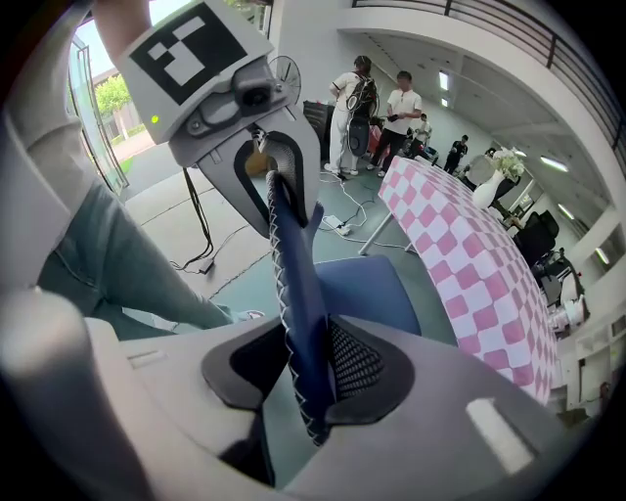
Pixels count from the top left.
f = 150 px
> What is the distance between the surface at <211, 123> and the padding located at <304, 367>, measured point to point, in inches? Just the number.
6.9
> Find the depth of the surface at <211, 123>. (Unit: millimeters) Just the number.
75
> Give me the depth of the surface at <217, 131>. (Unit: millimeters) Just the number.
81
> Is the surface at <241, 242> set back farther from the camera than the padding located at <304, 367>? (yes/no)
yes
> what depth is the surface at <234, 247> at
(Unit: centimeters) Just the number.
103.0
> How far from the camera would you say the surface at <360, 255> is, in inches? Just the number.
45.6
